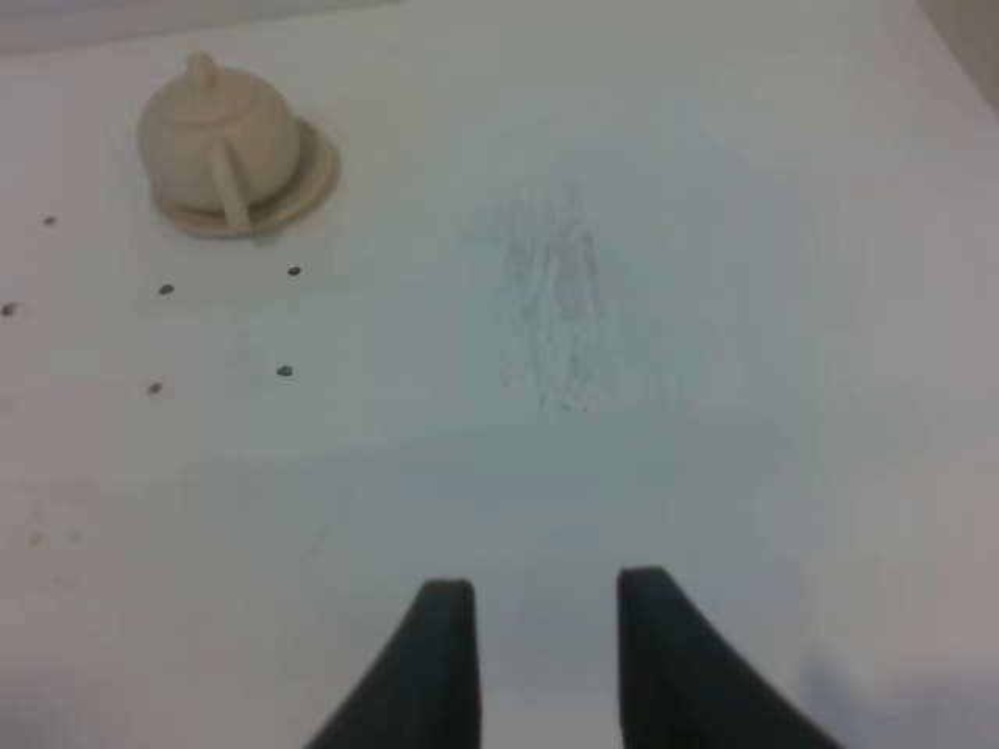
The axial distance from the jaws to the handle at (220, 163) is 41.5 centimeters.
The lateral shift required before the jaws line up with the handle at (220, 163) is 13.9 centimeters left.
